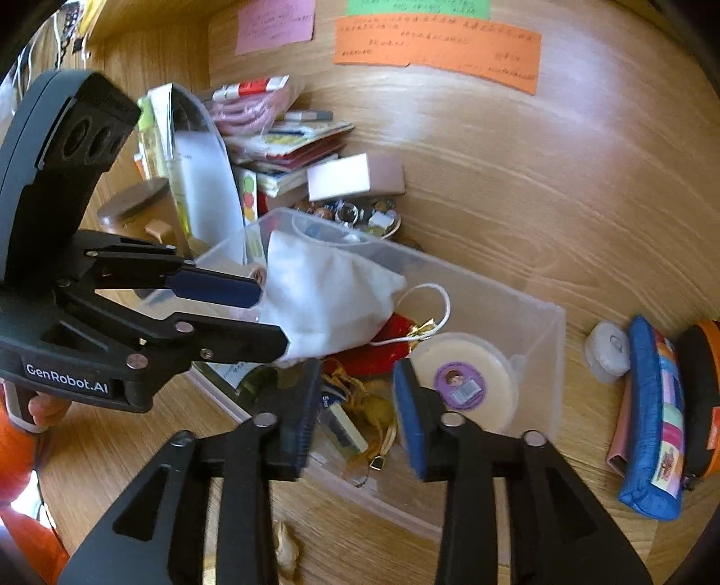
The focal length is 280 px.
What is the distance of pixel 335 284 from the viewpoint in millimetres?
164

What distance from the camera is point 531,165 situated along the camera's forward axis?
0.191 meters

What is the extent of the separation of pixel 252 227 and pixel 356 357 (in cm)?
13.9

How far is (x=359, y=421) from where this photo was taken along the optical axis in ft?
0.538

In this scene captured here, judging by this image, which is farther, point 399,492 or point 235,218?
point 235,218

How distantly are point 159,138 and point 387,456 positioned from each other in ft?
1.346

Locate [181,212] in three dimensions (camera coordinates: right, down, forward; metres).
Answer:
(-0.250, -0.126, 0.329)

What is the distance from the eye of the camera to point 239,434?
68 mm

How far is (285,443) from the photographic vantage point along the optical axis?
0.072 metres

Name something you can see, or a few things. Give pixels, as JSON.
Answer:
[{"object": "clear bin", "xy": [544, 342]}]

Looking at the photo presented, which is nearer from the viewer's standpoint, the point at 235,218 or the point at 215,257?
the point at 215,257

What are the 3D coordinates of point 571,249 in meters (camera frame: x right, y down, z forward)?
(0.211, -0.049, 0.208)

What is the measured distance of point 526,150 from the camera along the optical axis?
0.186m

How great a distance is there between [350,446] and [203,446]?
10.0cm

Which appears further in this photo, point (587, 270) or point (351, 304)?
point (587, 270)

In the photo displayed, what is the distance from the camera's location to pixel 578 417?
0.171 m

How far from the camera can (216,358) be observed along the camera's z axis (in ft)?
0.331

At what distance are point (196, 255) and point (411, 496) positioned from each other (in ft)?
1.138
